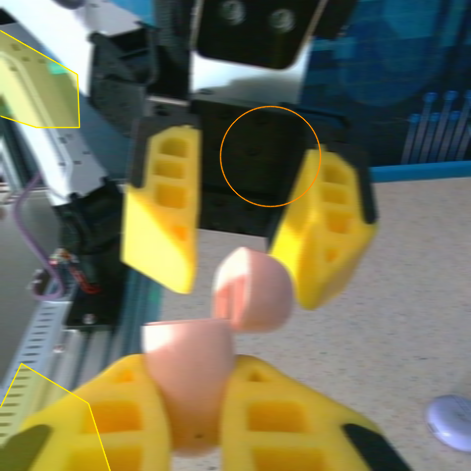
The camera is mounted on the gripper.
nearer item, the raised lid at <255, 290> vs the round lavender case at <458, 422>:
the raised lid
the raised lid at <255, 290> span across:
0.02 m
